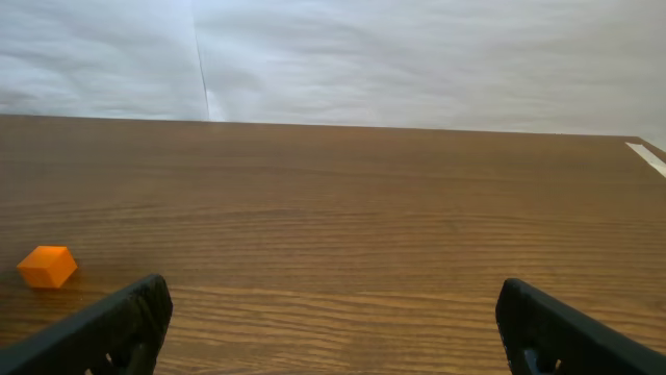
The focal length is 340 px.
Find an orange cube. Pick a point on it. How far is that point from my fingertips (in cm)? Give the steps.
Where the fingertips would meet: pixel (332, 295), depth ≈ 9.9 cm
Orange cube: pixel (47, 266), depth ≈ 29.5 cm
Forward = object depth − fingertip depth = 29.5 − 9.9 = 19.6 cm
Right of the fingertips ≈ -24.8 cm
Down from the fingertips ≈ 3.5 cm
Total distance = √(forward² + right² + down²) = √(19.6² + (-24.8)² + 3.5²) = 31.8 cm
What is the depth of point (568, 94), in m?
0.600
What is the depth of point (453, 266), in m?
0.345
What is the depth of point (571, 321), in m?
0.073
